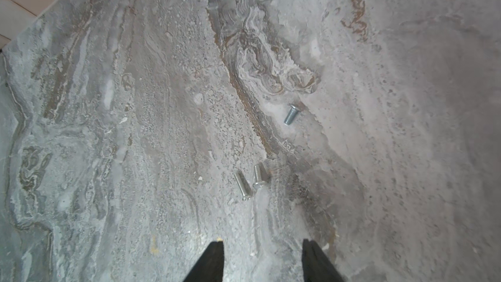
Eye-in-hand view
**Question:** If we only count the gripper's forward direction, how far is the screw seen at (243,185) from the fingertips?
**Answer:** Looks like 6.4 centimeters.

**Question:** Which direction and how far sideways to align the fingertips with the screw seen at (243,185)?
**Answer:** Approximately 1.8 centimeters left.

